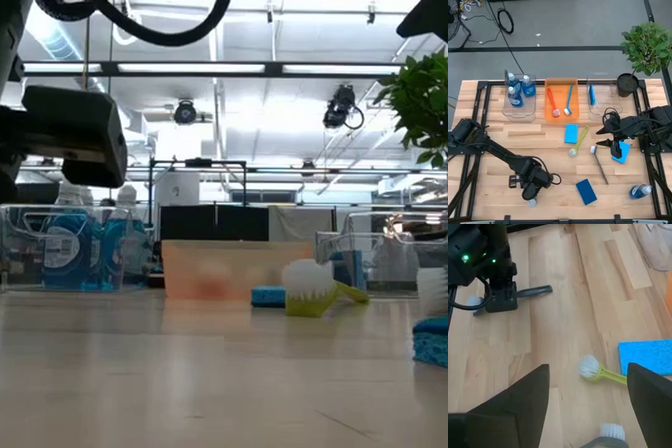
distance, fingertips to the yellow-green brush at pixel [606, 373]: 23.3 centimetres
